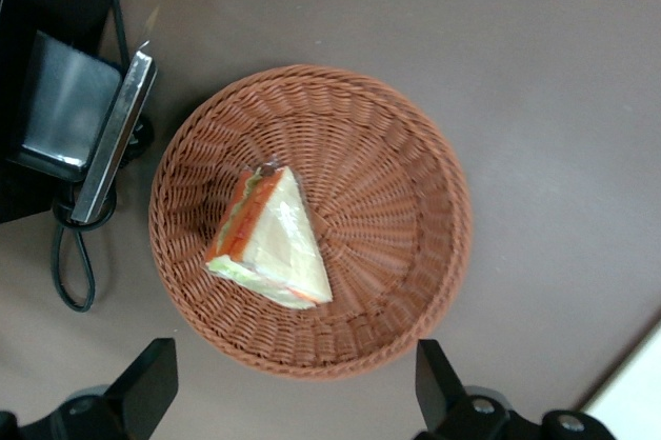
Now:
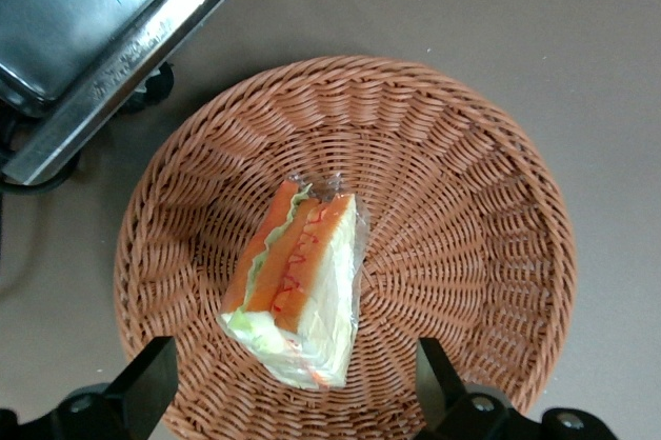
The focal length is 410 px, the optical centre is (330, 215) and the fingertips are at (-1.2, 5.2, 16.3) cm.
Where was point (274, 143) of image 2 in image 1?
[231, 147]
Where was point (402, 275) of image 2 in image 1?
[346, 211]
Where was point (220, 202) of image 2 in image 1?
[210, 198]
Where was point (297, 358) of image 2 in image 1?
[267, 281]
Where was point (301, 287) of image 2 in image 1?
[244, 235]
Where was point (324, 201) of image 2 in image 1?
[268, 177]
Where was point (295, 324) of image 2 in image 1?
[241, 257]
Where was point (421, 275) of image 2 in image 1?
[361, 207]
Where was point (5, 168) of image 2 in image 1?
[72, 216]
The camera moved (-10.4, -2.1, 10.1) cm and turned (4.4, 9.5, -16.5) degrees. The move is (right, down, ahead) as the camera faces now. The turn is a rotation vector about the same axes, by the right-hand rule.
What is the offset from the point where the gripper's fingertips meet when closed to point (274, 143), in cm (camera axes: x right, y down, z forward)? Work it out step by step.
In image 1: (231, 147)
Lens distortion: small
Without the rotation = (231, 147) rotated by (-4.4, -9.5, 16.5) degrees = (178, 140)
Disparity in x = 178 - 274 = -96 px
Pixels from centre = 178 - 330 = -152 px
Depth = (focal length * move right - pixels from centre * move ahead) / disparity = (410 * (-10.4) - (-152) * 10.1) / (-96) = (-4264 - (-1535.2)) / (-96) = -2728.8 / (-96) = 28.4 cm
Right of the camera = (x - centre x) * depth / focal length = (274 - 330) * 28.4 / 410 = -3.9 cm
Down from the camera = (y - centre y) * depth / focal length = (143 - 215) * 28.4 / 410 = -5.0 cm
Offset = (right, down, depth) - fingertips = (-3.9, -5.0, 28.4) - (-1.2, 5.2, 16.3) = (-2.7, -10.2, 12.1) cm
Between the fingers? no
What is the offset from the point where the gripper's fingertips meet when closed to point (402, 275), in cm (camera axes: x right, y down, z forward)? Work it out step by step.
In image 1: (346, 211)
Lens distortion: small
Without the rotation = (346, 211) rotated by (-4.4, -9.5, 16.5) degrees = (275, 237)
Disparity in x = 275 - 402 = -127 px
Pixels from centre = 275 - 330 = -55 px
Depth = (focal length * move right - pixels from centre * move ahead) / disparity = (410 * (-10.4) - (-55) * 10.1) / (-127) = (-4264 - (-555.5)) / (-127) = -3708.5 / (-127) = 29.2 cm
Right of the camera = (x - centre x) * depth / focal length = (402 - 330) * 29.2 / 410 = 5.1 cm
Down from the camera = (y - centre y) * depth / focal length = (275 - 215) * 29.2 / 410 = 4.3 cm
Offset = (right, down, depth) - fingertips = (5.1, 4.3, 29.2) - (-1.2, 5.2, 16.3) = (6.3, -0.9, 12.9) cm
Between the fingers? no
